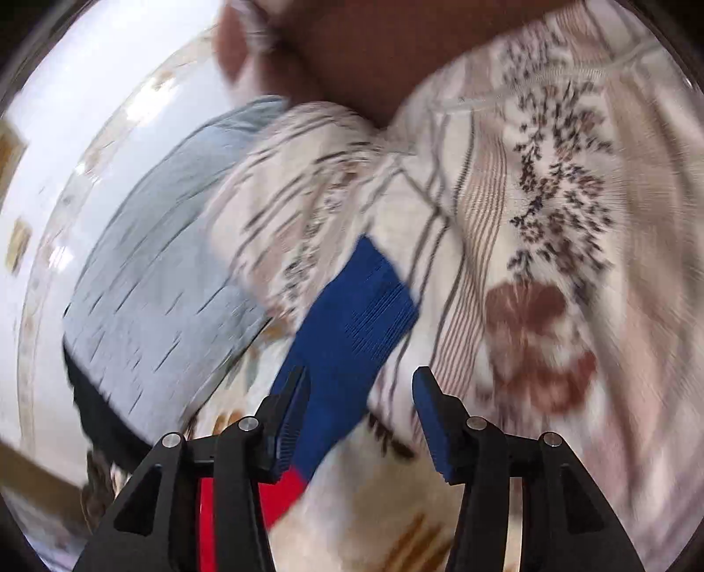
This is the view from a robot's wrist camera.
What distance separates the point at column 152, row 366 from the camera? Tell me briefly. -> That's 334mm.
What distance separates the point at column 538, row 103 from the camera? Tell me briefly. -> That's 85mm.
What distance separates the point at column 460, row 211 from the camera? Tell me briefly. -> That's 134mm.
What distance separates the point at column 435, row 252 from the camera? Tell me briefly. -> That's 149mm.
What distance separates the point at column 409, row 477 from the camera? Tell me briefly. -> That's 165mm.
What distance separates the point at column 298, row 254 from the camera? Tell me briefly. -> That's 278mm.
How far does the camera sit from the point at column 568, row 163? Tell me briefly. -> Roughly 76mm.
